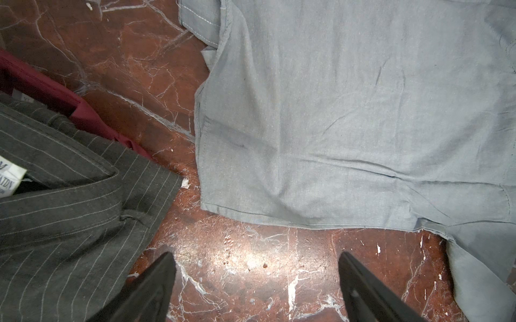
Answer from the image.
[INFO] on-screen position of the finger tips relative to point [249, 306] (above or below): above
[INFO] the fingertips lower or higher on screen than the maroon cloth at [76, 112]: lower
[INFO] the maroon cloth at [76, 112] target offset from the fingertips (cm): left: 16.1, up: 5.1 and forward: 10.4
